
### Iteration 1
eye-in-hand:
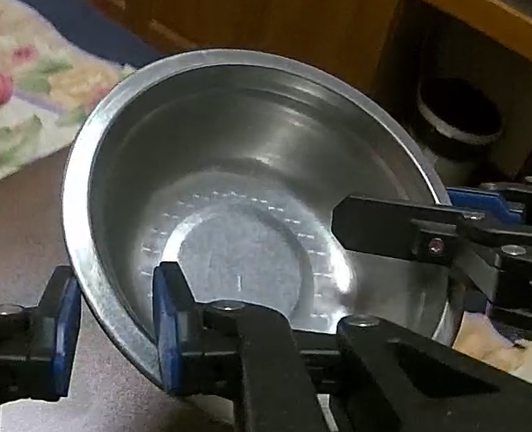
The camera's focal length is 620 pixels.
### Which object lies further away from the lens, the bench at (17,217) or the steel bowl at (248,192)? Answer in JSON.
{"estimate": "bench"}


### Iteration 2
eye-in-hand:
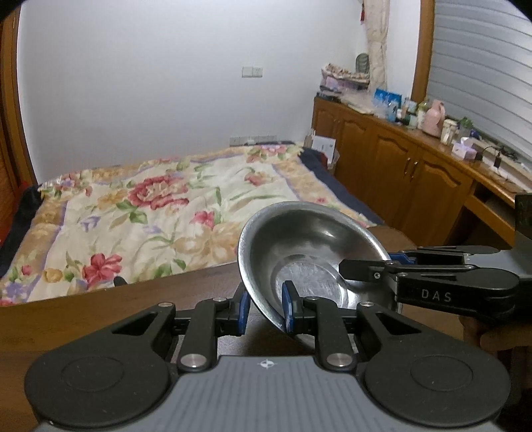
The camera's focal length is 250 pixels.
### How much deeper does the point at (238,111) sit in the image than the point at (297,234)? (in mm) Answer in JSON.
{"estimate_mm": 1511}

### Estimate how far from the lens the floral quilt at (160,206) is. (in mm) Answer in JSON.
{"estimate_mm": 803}

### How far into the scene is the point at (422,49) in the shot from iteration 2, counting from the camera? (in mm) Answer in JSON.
{"estimate_mm": 1098}


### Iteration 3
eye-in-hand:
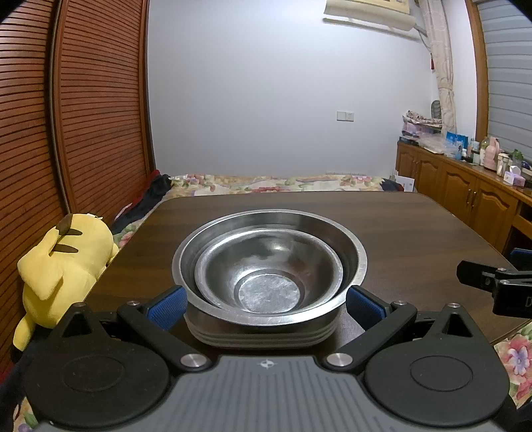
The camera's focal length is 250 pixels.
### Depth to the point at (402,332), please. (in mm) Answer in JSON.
{"estimate_mm": 77}

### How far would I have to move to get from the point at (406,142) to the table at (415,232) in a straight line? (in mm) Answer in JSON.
{"estimate_mm": 1974}

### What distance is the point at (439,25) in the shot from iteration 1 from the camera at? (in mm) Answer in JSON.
{"estimate_mm": 1328}

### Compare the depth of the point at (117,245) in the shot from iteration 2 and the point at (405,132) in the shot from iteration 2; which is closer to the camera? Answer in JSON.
{"estimate": "point at (117,245) in the shot from iteration 2"}

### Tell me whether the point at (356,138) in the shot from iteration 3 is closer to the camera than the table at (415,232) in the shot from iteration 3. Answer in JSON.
{"estimate": false}

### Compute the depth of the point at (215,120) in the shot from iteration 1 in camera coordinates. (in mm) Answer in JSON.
{"estimate_mm": 209}

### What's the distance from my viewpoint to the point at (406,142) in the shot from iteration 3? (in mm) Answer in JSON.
{"estimate_mm": 1891}

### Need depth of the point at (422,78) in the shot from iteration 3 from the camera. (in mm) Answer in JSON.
{"estimate_mm": 1714}

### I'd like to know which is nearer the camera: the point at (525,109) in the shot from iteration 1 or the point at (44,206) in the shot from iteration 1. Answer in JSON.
{"estimate": "point at (44,206) in the shot from iteration 1"}

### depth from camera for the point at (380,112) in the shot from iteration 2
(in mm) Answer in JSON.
{"estimate_mm": 1328}

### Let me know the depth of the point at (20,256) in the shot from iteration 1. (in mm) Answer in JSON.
{"estimate_mm": 290}

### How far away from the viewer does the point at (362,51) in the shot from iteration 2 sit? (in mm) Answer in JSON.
{"estimate_mm": 1610}

